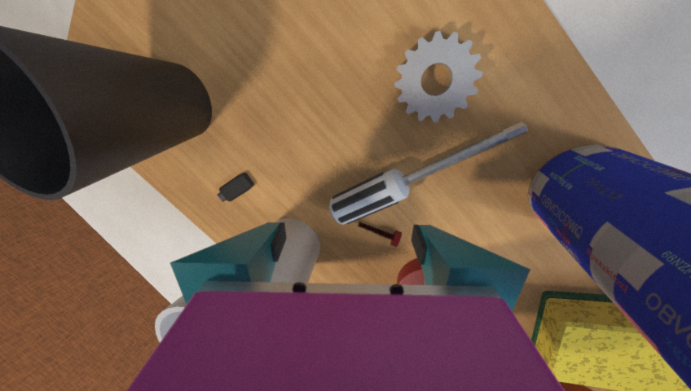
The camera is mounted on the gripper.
claw alignment to the sponge:
0.159 m right / 0.079 m down
Camera frame vertical offset sign from the gripper's centerline for the screwdriver:
Up
the gear lateral side vs the fingertips:
Right
gripper advance to level with the plug:
0.073 m
remaining fingertip advance to the screwdriver:
0.030 m
required lateral move for the can:
Right
tool-frame move to the bolt:
0.034 m right / 0.034 m down / 0.042 m forward
